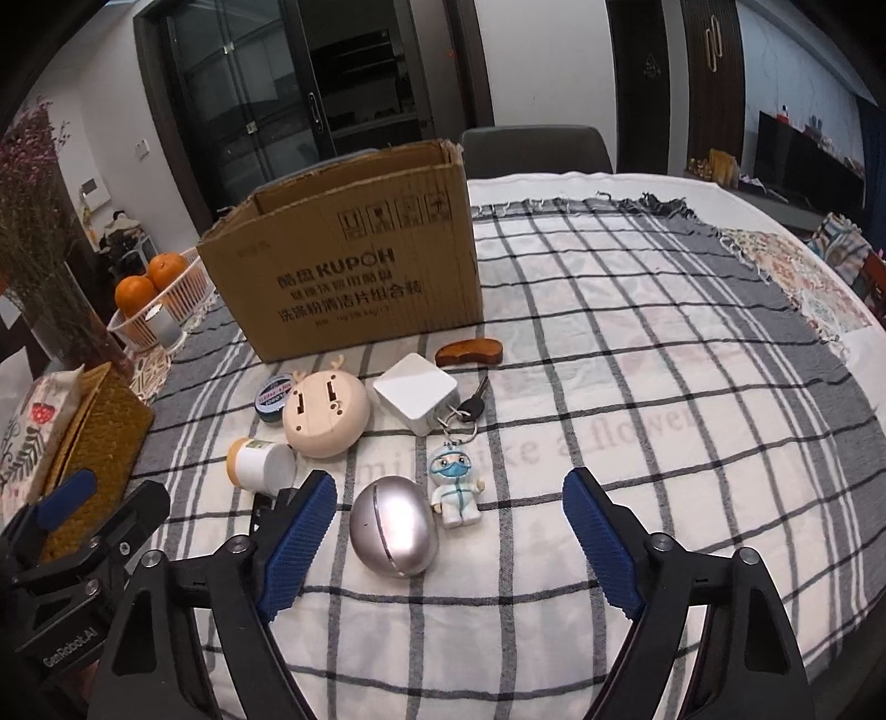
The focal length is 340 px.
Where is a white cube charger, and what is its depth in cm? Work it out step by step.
Position in the image: (416, 399)
Opposite edges: (393, 415), (439, 368)
Span in the image = sqrt((439 - 393)**2 + (415 - 368)**2) = 66 px
Actual span ~ 4.8 cm
Depth = focal length * actual span / span in the image = 340 * 4.8 / 66 = 24.7 cm
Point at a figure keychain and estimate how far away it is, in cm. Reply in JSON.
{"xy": [456, 488], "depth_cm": 19.2}
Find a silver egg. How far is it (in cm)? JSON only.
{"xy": [395, 526], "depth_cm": 17.1}
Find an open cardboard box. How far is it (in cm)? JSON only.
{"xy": [355, 266], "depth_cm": 25.1}
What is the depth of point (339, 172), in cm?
30.8
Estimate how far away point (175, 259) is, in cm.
41.1
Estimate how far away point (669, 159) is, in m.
1.99
